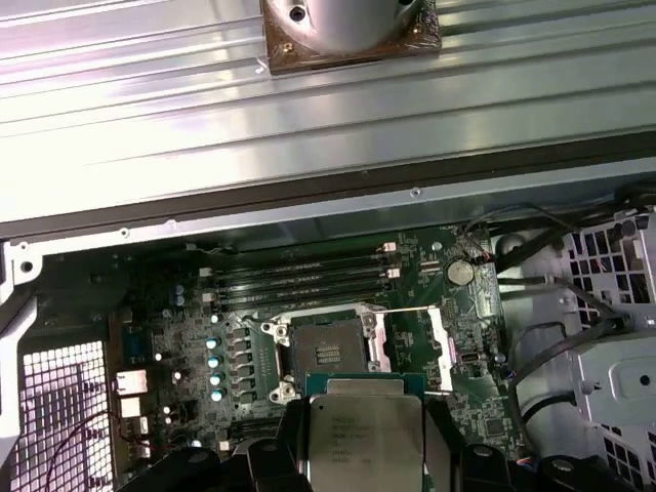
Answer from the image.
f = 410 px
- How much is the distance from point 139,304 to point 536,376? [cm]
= 33.2
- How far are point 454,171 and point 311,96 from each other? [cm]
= 23.0
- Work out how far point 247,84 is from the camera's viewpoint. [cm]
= 37.9
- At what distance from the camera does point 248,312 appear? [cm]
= 33.3
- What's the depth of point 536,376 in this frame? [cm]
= 33.1
